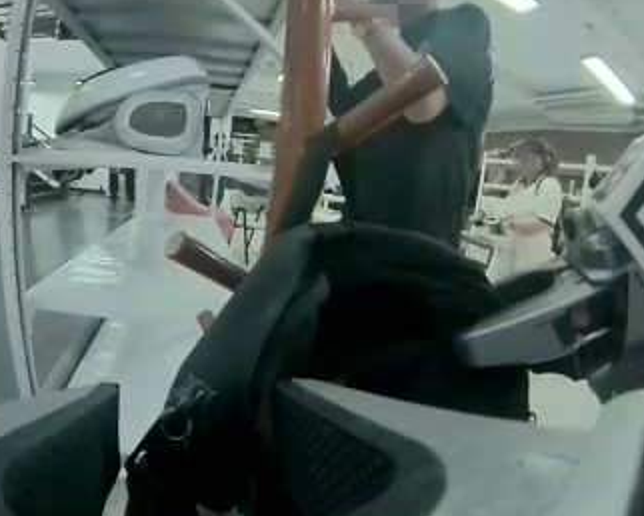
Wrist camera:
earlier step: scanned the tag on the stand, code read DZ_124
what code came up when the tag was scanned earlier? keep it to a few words the code was DZ_124
I want to know how far the bag at pixel (x=245, y=473) is from the camera. Give it in centimeters. 8.8 centimeters.
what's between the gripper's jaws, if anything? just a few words a black bag
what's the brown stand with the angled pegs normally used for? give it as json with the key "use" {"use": "hanging up coats and bags"}
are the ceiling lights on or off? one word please on
